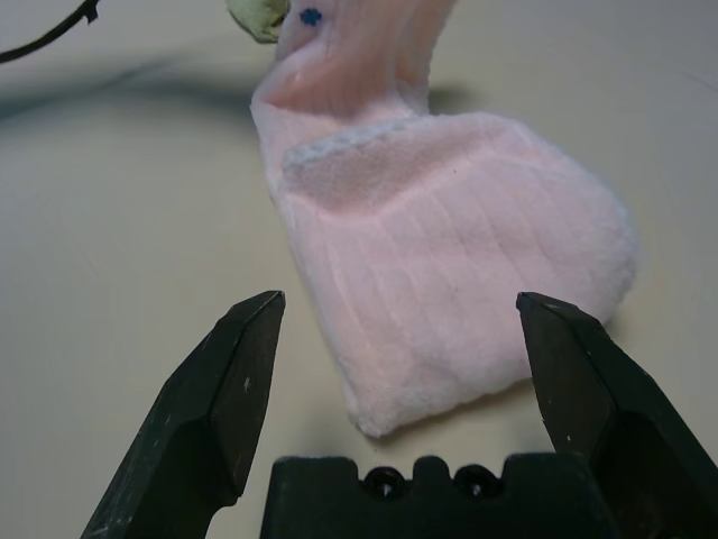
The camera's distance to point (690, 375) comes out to 184 millimeters.
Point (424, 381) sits 164 millimeters from the camera.
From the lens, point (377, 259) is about 203 millimeters away.
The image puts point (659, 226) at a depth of 252 millimeters.
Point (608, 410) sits 76 millimeters from the camera.
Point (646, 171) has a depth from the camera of 293 millimeters.
